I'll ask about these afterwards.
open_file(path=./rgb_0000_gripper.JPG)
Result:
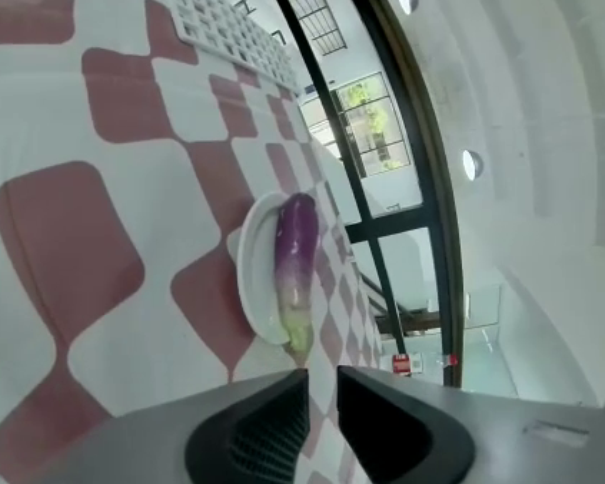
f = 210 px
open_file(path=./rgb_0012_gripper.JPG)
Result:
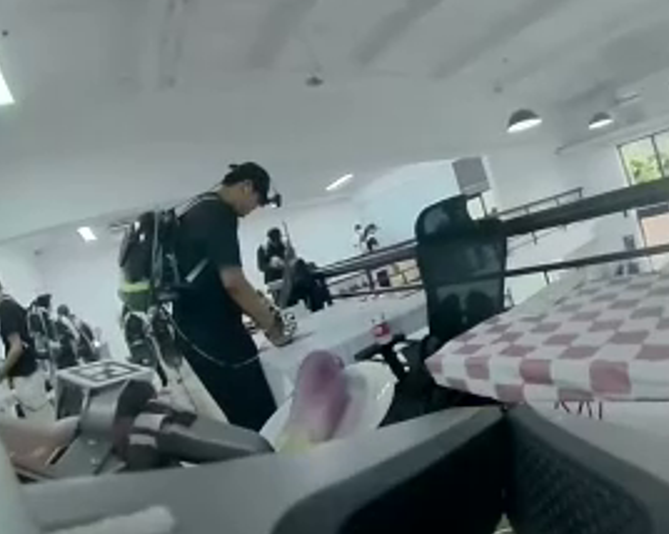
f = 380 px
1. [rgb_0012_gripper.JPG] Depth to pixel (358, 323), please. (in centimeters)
Pixel (358, 323) lies at roughly 186.6 cm from the camera.
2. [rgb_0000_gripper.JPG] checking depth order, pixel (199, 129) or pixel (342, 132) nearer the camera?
Checking pixel (199, 129) against pixel (342, 132), the one with less depth is pixel (199, 129).
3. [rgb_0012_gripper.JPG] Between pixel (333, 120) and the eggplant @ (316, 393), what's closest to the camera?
From the camera's viewpoint, the closer of pixel (333, 120) and the eggplant @ (316, 393) is the eggplant @ (316, 393).
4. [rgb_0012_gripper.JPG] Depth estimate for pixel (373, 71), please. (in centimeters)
The distance between the lens and pixel (373, 71) is 515.5 cm.
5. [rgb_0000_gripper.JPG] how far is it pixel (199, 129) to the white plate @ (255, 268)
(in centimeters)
As the crow flies, pixel (199, 129) to the white plate @ (255, 268) is 14.8 cm.
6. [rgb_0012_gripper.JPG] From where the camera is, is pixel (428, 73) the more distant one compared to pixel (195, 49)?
Yes.
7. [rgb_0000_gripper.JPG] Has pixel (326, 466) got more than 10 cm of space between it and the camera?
Yes.
